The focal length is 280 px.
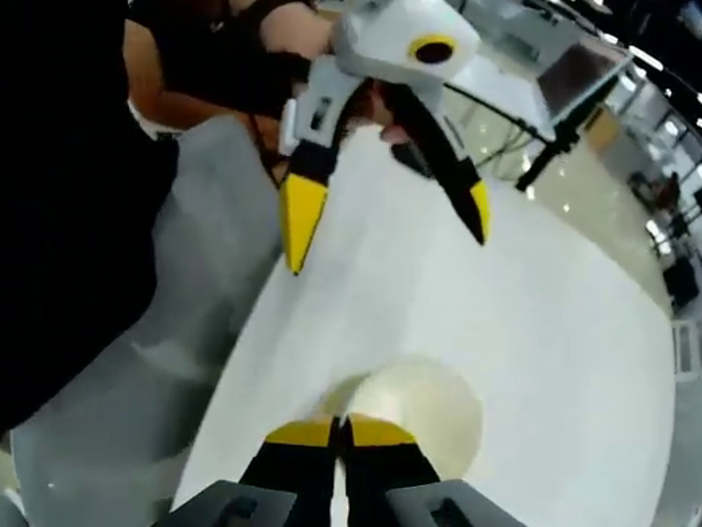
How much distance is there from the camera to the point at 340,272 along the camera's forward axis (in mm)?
334

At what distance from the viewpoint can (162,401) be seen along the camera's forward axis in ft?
0.716

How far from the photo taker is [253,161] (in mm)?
278

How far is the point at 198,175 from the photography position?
22.2 cm

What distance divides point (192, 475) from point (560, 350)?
512 mm

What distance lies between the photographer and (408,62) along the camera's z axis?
136 millimetres

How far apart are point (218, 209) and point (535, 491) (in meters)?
0.526

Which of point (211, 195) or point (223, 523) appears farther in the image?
point (211, 195)

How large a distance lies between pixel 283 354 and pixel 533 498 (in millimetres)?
391

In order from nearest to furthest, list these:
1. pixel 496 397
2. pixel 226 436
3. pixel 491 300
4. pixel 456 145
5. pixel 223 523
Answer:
pixel 223 523, pixel 456 145, pixel 226 436, pixel 496 397, pixel 491 300

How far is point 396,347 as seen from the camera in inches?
11.85

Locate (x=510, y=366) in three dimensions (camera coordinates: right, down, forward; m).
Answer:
(0.210, 0.129, 0.314)

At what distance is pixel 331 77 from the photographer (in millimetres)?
146

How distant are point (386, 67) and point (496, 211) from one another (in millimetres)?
386

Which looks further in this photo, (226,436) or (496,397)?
(496,397)

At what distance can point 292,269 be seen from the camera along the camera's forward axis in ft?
0.455

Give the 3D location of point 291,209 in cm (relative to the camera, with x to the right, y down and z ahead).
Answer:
(-2.9, -2.7, 13.5)
